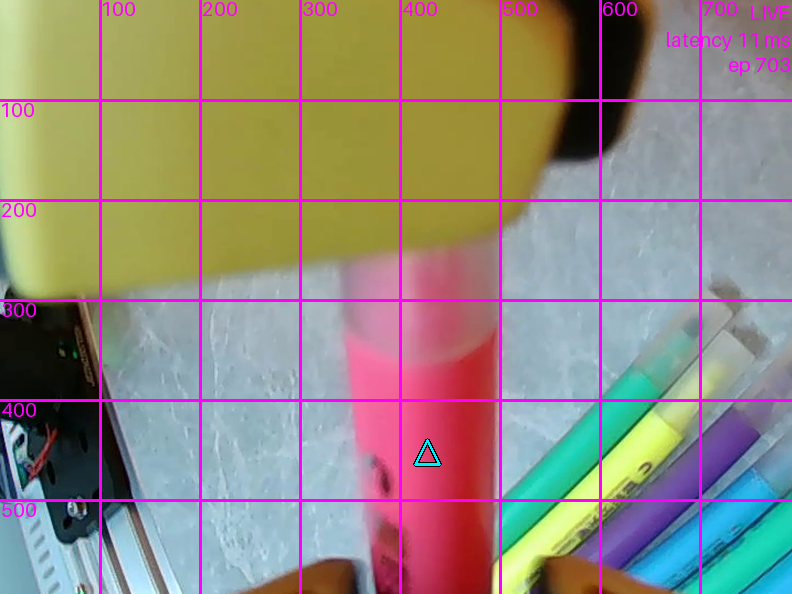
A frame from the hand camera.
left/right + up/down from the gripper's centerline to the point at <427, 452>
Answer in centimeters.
left 0 cm and up 3 cm
